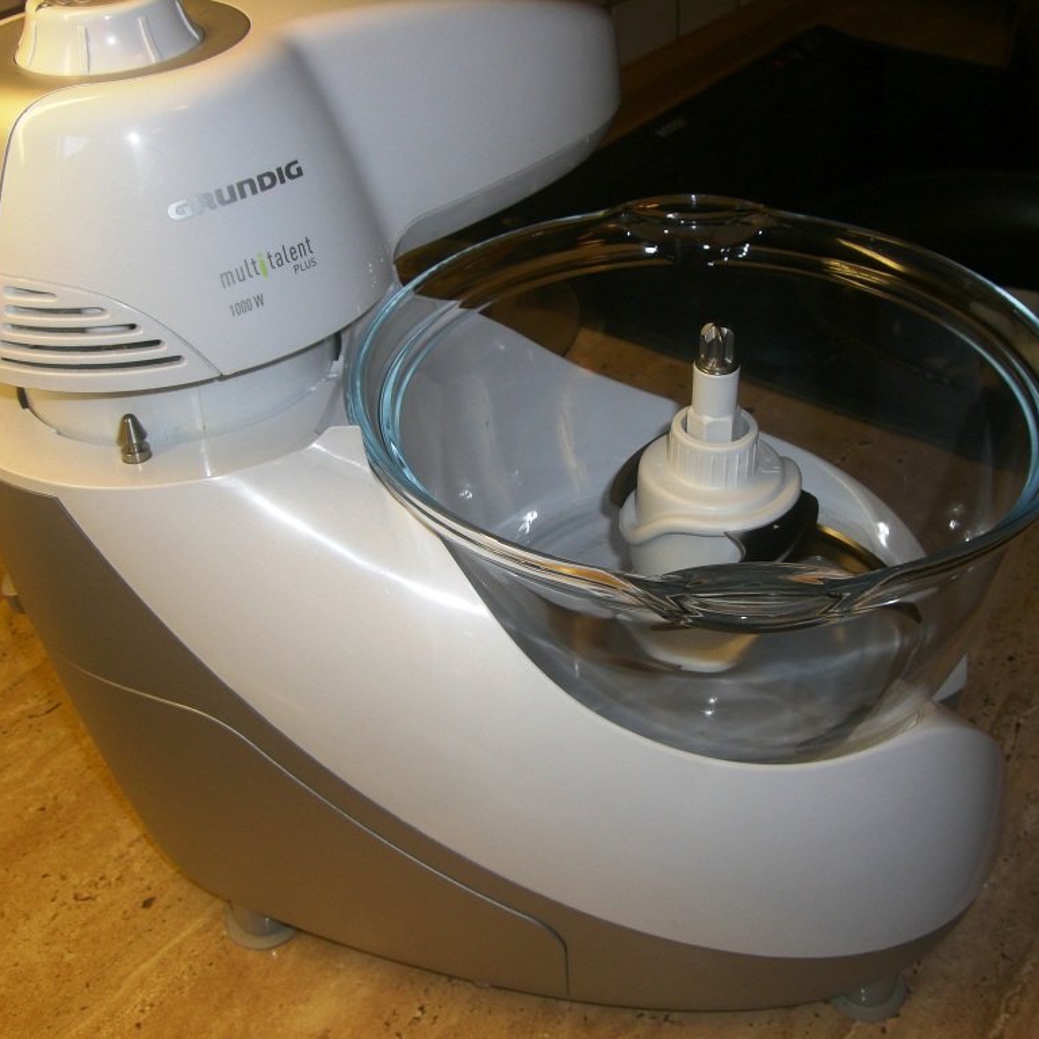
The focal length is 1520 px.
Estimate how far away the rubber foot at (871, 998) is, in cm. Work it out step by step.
Opposite edges: (834, 1007), (905, 979)
True size ≈ 2.7 cm
Apparent size = √((905 - 834)² + (1007 - 979)²) = 76 px
Depth = focal length × true size / apparent size = 1520 × 2.7 / 76 = 54.0 cm
